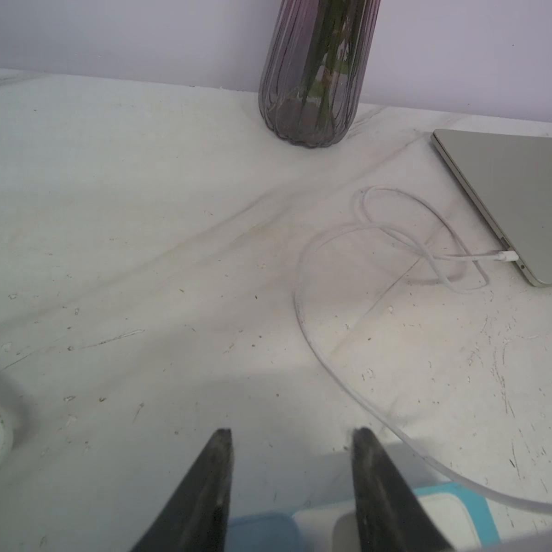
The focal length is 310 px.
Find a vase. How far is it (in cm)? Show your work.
Position in the image: (316, 60)
Opposite edges: (267, 57), (363, 77)
Span in pixels = √((363 − 267)² + (77 − 57)²) = 98 px
Actual span ≈ 9.5 cm
Distance from the camera = focal length × actual span / span in pixels = 310 × 9.5 / 98 = 30.1 cm
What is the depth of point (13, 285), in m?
0.18
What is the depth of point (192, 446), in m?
0.16
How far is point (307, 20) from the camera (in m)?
0.27
